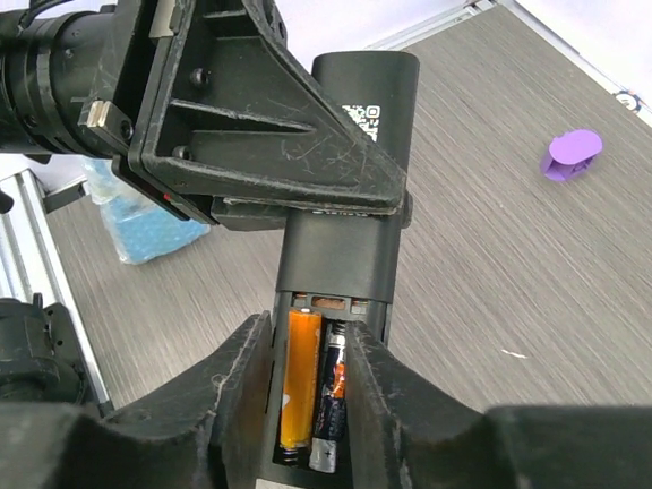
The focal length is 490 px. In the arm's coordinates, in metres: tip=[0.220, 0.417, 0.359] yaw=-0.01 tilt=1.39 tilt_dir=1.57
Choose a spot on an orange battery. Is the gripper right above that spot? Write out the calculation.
Orange battery: pixel (303, 345)
Spot straight below the gripper: (305, 330)
Gap right in the image ≈ -0.001 m
Gap up in the image ≈ -0.004 m
Image right, in the arm's axes = (cos(yaw), sin(yaw)) = (cos(-0.01), sin(-0.01)) = (1.000, -0.010)
Image up, in the arm's axes = (-sin(yaw), cos(yaw)) = (0.010, 1.000)
Move = gap right · image right + gap up · image up = -0.001 · (1.000, -0.010) + (-0.004) · (0.010, 1.000) = (-0.001, -0.004) m
New position = tip + move = (0.220, 0.417) + (-0.001, -0.004) = (0.219, 0.413) m
Length of the move = √((-0.001)² + (-0.004)²) = 0.004 m
Lined up (within 0.02 m)? 0.004 < 0.02, so yes
